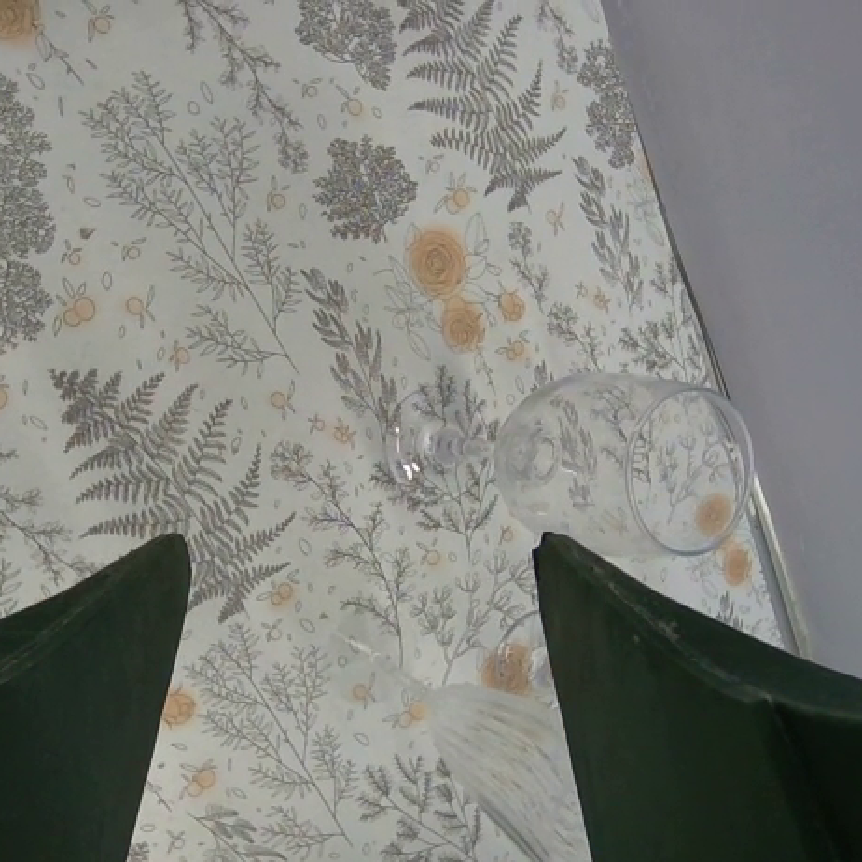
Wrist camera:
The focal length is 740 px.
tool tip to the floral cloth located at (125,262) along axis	23 cm
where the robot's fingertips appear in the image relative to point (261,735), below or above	above
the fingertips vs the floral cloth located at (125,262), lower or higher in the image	lower
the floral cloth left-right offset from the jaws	left 12 cm
